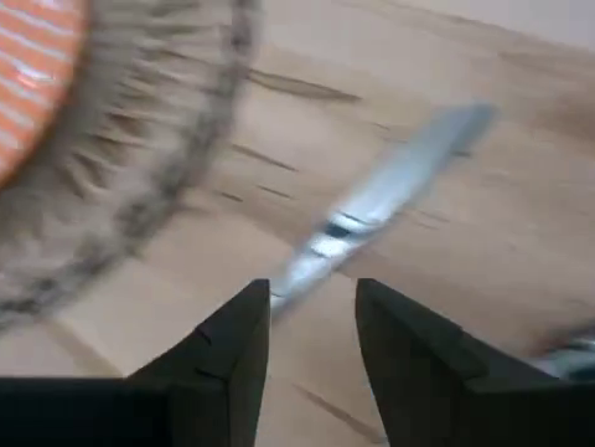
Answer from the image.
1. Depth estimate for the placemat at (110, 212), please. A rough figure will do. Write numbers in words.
Nineteen centimetres.
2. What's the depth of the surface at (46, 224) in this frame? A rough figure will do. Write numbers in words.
Nineteen centimetres.
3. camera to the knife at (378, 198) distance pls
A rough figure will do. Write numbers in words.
Seventeen centimetres.
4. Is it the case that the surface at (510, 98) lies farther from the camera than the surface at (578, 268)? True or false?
True.
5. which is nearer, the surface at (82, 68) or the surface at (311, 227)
The surface at (311, 227).
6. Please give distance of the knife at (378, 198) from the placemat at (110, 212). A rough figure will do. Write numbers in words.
Twelve centimetres.
